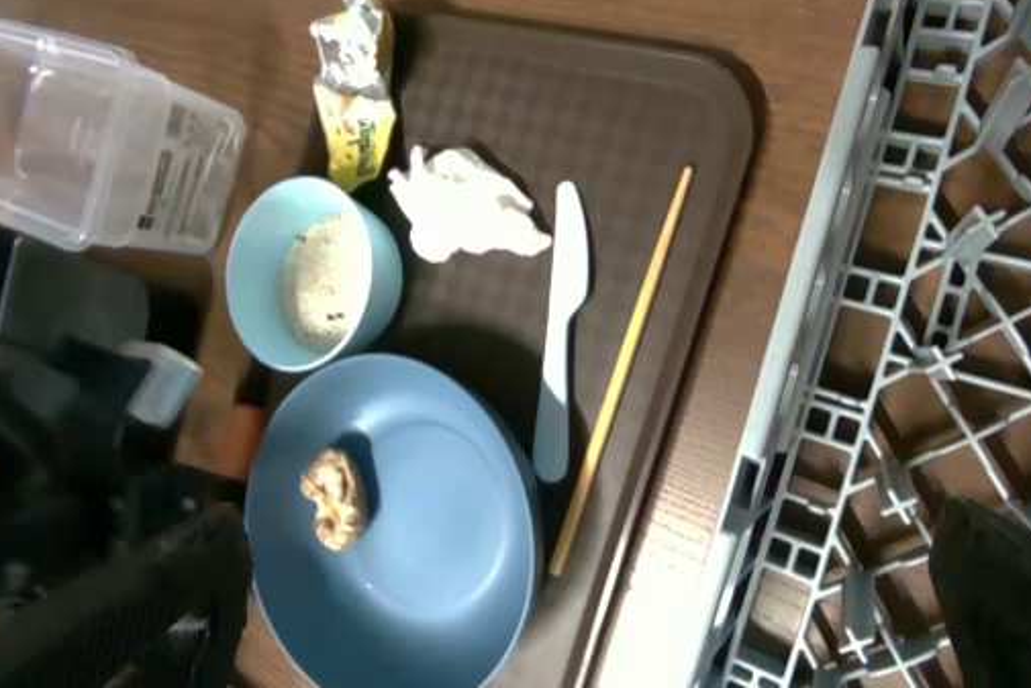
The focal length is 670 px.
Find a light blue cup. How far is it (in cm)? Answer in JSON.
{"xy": [301, 201], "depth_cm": 42.1}
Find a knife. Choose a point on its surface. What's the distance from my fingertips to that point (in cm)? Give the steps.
Where the fingertips would meet: at (594, 560), depth: about 9.5 cm
Knife: at (568, 290), depth: about 37.9 cm
Ahead = object depth - fingertip depth = 37.9 - 9.5 = 28.4 cm
Right of the fingertips: about -1.6 cm
Down from the fingertips: about -5.0 cm
Total distance = sqrt(ahead^2 + right^2 + down^2) = sqrt(28.4^2 + (-1.6)^2 + (-5.0)^2) = 28.9 cm
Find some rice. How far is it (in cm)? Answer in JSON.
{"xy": [327, 280], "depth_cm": 43.6}
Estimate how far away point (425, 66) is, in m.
0.434
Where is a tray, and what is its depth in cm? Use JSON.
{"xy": [591, 109], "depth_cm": 38.7}
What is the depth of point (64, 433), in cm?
31.7
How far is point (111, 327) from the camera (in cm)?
53.6
